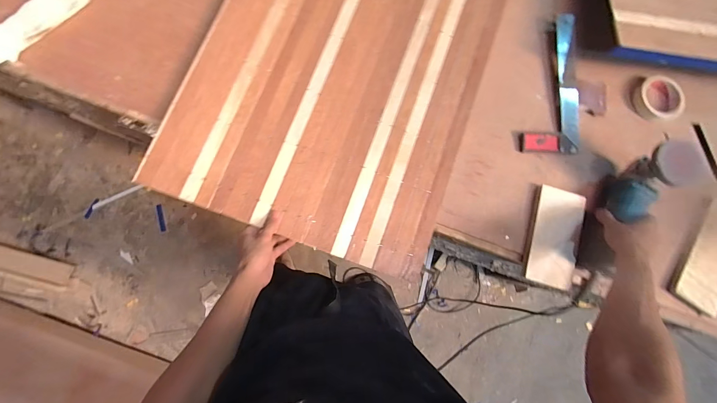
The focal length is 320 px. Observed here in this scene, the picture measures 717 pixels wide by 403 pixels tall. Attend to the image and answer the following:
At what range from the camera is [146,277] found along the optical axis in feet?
4.514

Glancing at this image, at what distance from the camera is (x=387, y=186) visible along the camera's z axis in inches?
24.01

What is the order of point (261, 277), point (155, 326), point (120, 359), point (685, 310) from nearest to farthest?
point (261, 277)
point (685, 310)
point (120, 359)
point (155, 326)

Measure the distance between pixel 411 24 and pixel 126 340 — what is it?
5.011 feet

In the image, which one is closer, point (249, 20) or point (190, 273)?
point (249, 20)

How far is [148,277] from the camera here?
137.7cm

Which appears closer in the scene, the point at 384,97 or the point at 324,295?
the point at 324,295

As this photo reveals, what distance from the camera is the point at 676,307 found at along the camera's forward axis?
0.622 metres

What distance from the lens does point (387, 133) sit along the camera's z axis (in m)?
0.633

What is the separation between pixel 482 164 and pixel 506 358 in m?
1.142

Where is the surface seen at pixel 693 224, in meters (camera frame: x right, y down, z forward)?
(0.670, 0.045, 0.637)

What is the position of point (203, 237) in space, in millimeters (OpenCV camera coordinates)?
(-689, 159, 1414)

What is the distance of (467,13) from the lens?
68.3 centimetres

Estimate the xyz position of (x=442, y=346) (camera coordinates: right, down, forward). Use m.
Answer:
(0.363, 0.628, 1.374)

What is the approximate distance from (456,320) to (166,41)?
1407 millimetres

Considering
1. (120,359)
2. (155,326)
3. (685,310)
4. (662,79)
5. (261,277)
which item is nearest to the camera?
(261,277)

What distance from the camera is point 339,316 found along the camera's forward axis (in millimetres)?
493

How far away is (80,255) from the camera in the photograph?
4.459 ft

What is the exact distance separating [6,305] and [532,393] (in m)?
2.117

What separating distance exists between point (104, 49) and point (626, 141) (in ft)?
3.523

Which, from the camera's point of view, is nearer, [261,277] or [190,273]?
[261,277]

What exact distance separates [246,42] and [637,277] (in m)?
0.777

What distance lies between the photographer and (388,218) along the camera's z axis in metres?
0.599
